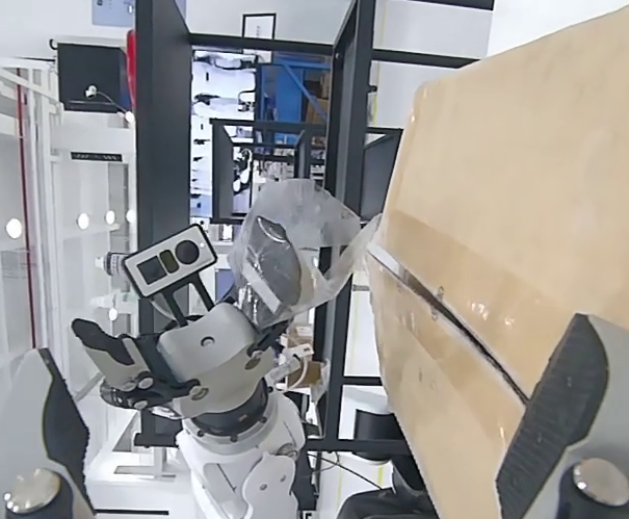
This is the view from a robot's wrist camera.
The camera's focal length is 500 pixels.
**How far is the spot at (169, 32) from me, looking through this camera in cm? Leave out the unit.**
88.1

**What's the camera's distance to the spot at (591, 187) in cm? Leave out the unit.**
15.1

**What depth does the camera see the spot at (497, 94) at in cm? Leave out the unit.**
23.2

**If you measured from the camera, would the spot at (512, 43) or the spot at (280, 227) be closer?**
spot at (280, 227)

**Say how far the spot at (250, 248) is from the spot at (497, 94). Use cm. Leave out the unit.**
16.2

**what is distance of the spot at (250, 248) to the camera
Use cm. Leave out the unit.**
31.0

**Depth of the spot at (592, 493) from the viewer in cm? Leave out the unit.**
6.9

